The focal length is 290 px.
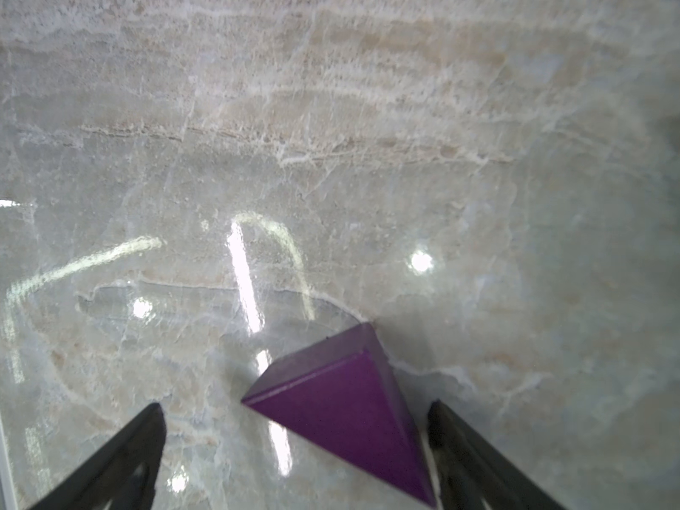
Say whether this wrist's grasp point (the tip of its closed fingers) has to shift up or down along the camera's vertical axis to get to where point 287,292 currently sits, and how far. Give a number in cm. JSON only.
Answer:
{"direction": "up", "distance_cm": 3.7}

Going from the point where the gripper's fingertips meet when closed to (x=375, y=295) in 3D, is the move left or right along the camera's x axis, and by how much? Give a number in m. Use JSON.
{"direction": "right", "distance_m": 0.025}

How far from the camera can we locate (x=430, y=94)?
100mm

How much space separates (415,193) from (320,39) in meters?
0.063

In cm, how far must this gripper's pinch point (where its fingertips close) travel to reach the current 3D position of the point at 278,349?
2.5

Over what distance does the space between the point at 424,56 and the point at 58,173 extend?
0.541 ft

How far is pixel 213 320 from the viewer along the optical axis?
112 millimetres

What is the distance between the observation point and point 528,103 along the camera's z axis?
9.7cm

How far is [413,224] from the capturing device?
10.2cm

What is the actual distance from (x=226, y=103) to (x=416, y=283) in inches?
3.80

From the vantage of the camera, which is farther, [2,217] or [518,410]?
[2,217]

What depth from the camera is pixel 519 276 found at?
9.9 cm

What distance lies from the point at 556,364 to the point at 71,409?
201mm

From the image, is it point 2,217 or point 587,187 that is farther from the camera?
point 2,217

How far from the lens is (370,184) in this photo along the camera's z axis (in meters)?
0.103

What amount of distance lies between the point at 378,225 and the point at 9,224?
183 mm

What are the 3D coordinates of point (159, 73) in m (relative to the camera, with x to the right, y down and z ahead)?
(-0.077, -0.072, 0.112)

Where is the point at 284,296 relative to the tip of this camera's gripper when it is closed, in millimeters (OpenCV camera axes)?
(-9, -36, 14)

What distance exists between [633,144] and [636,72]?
1.9 centimetres

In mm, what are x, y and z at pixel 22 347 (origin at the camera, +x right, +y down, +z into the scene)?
(-163, 45, 125)

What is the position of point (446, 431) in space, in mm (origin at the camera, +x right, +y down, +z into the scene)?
(30, 48, 89)

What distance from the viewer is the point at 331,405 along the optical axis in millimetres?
80

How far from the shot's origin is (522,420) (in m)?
0.100

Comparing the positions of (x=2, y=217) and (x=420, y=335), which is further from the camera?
(x=2, y=217)

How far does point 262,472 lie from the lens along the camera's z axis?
4.37 inches
